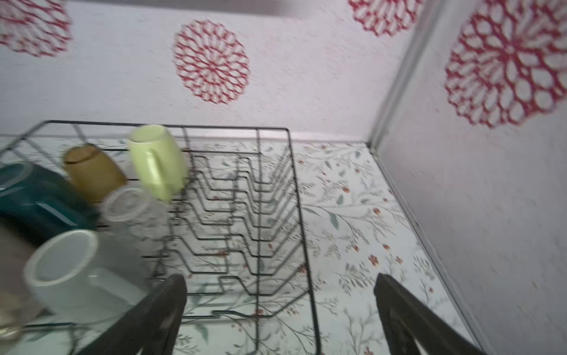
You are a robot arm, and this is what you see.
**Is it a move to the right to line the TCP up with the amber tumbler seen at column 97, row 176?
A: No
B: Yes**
A

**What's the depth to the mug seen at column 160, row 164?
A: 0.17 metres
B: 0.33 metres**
B

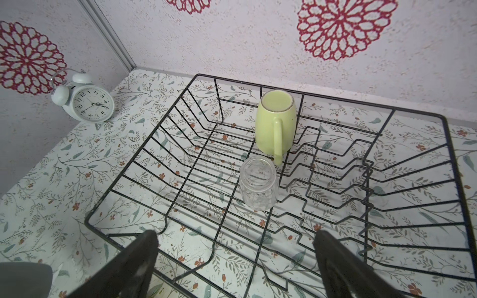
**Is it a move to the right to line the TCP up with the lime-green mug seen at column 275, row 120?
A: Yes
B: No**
A

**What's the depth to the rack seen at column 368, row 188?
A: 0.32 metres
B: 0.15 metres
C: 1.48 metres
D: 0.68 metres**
A

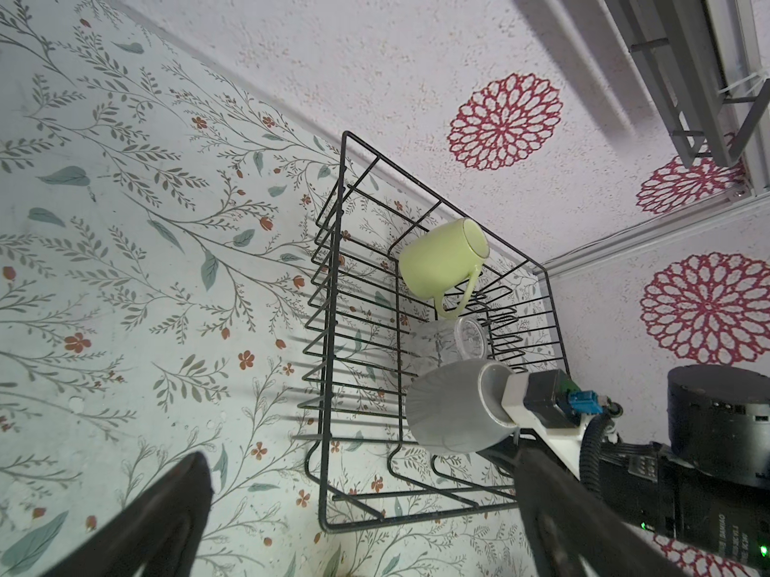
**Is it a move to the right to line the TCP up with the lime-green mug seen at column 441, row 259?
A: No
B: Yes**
B

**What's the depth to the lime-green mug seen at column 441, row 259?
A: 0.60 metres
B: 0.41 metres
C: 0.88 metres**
B

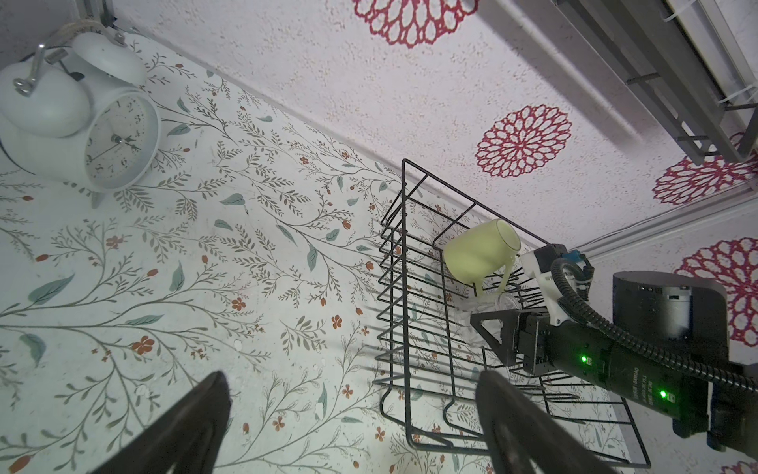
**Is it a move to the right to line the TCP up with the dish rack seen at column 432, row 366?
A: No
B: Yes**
B

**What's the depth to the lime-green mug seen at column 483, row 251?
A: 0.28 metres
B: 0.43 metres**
B

